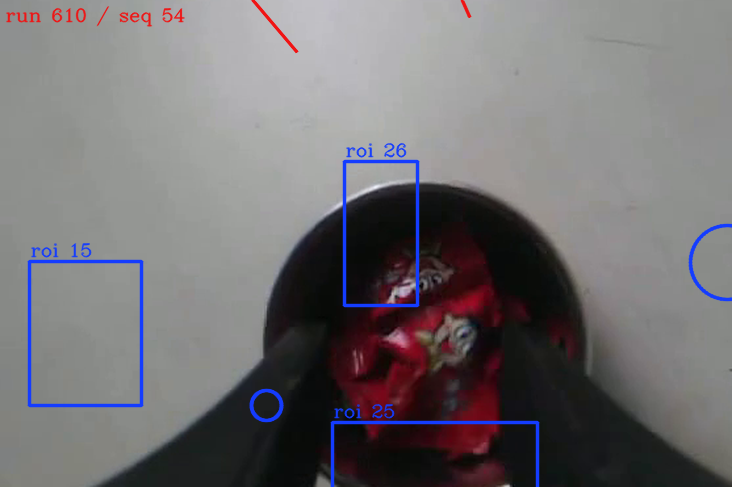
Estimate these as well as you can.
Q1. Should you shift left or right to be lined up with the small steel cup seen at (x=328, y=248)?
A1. To line up with the small steel cup seen at (x=328, y=248), the gripper must shift left.

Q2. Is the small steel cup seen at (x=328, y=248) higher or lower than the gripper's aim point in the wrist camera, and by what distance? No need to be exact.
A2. The TCP, moving up or down in the tool frame to center on the small steel cup seen at (x=328, y=248), needs to go 1 cm up.

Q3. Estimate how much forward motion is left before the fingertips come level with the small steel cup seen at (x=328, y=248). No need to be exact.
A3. The approach depth from the fingertips to the small steel cup seen at (x=328, y=248) is about 3 cm.

